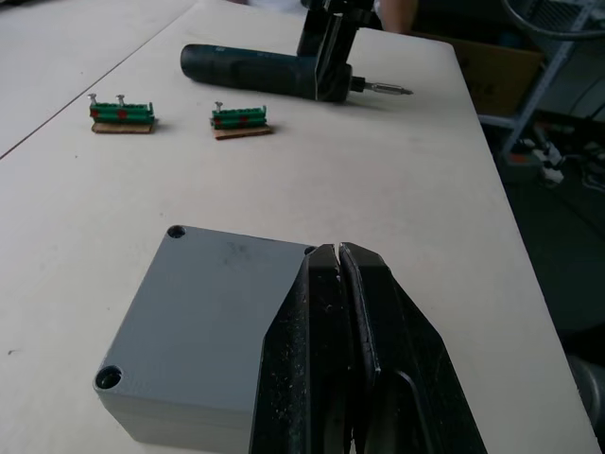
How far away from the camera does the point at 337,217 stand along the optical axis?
0.875 ft

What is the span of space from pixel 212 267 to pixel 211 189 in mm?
127

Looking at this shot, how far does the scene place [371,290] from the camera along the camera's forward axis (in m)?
0.070

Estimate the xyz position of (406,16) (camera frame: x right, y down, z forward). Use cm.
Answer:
(24.4, -49.3, 87.0)

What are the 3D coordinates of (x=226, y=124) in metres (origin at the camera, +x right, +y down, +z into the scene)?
(-0.066, -0.087, 0.318)

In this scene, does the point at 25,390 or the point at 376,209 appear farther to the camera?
the point at 376,209

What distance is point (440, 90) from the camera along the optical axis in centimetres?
44.0

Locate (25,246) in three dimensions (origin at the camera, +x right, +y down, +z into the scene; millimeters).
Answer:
(-166, 12, 220)

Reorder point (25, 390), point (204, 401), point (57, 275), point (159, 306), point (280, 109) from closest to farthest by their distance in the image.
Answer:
1. point (204, 401)
2. point (159, 306)
3. point (25, 390)
4. point (57, 275)
5. point (280, 109)

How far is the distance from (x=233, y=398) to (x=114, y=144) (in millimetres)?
250

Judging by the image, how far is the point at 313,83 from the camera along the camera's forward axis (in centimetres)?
35.9

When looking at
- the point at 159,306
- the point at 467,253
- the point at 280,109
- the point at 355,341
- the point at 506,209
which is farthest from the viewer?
the point at 280,109

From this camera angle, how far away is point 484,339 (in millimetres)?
211

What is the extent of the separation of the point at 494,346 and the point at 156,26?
51.5 cm

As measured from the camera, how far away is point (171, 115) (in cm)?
33.4

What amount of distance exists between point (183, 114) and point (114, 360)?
0.262m

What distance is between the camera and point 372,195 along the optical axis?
0.946ft

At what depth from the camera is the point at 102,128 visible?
0.303 m

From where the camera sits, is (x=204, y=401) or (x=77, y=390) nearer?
(x=204, y=401)

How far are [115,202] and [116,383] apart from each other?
0.521 ft

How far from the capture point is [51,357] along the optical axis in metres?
0.177

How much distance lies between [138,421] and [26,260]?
0.136m

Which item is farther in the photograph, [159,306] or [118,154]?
[118,154]
